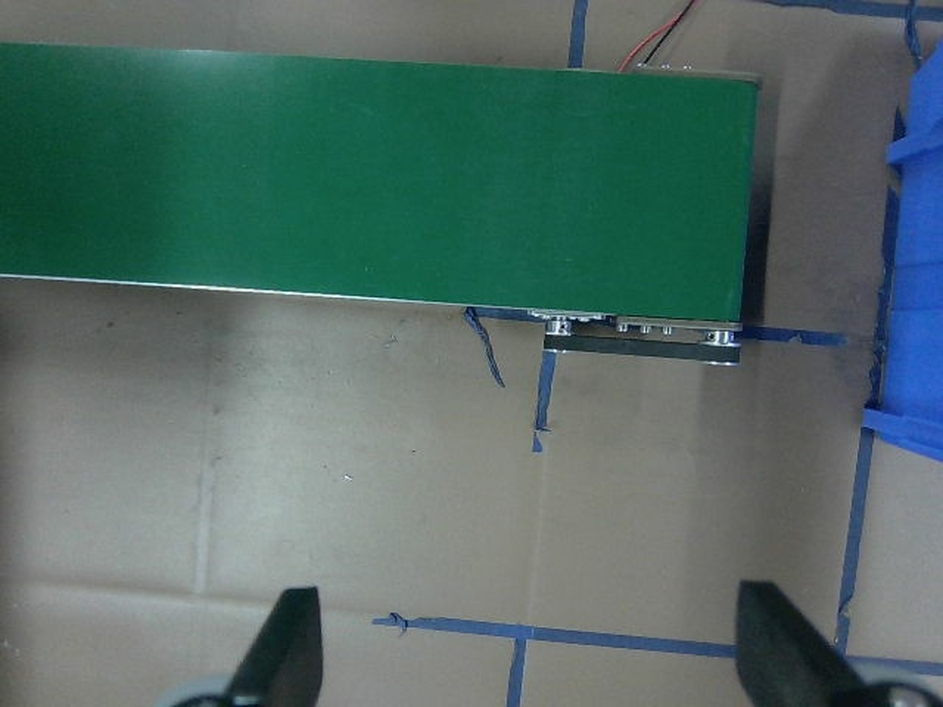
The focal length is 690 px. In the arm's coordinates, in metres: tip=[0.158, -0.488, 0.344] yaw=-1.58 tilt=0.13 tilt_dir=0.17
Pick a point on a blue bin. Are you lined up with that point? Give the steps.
Blue bin: pixel (908, 420)
Where the gripper would land: (503, 436)
Offset right in the image: about 0.264 m
Offset up in the image: about 0.012 m
Image right, in the arm's axes = (cos(yaw), sin(yaw)) = (cos(-1.58), sin(-1.58)) = (-0.009, -1.000)
Image up, in the arm's axes = (-sin(yaw), cos(yaw)) = (1.000, -0.009)
Move = offset right * image right + offset up * image up = 0.264 * (-0.009, -1.000) + 0.012 * (1.000, -0.009) = (0.010, -0.264) m
Goal = tip + move = (0.158, -0.488) + (0.010, -0.264) = (0.168, -0.752) m
Distance to move = sqrt(0.010^2 + (-0.264)^2) = 0.264 m
Lined up (within 0.02 m)? 0.264 >= 0.02, so no
